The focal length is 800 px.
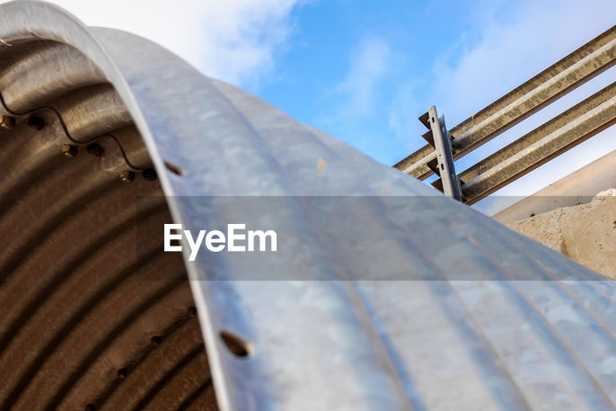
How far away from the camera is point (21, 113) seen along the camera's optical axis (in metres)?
5.08

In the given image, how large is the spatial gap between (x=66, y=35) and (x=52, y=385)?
3.94m

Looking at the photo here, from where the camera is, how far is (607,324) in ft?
8.57

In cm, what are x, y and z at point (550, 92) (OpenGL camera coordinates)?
(208, 97, -687)

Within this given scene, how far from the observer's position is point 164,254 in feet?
20.0

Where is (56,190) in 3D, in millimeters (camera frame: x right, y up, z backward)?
(-1794, 106, -5675)

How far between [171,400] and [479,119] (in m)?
3.79

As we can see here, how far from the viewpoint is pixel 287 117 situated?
3240 millimetres

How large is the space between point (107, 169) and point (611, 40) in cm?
420

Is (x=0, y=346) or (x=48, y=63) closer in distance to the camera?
(x=48, y=63)

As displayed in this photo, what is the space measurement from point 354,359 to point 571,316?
936 mm

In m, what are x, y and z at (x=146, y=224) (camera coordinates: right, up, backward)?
(-1.18, -0.14, -5.83)

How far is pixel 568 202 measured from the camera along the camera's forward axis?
254 inches

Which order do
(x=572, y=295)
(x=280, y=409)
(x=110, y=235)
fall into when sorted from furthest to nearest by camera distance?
1. (x=110, y=235)
2. (x=572, y=295)
3. (x=280, y=409)

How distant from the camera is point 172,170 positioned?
2407 millimetres

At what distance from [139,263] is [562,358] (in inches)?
176

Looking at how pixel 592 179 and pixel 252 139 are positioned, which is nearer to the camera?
pixel 252 139

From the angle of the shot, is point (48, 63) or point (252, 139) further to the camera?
point (48, 63)

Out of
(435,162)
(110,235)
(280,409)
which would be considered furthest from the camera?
(435,162)

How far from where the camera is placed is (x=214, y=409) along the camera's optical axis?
7.33 m

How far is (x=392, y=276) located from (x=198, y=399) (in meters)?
5.37

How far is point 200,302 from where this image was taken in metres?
1.87

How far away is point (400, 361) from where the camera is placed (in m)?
2.01
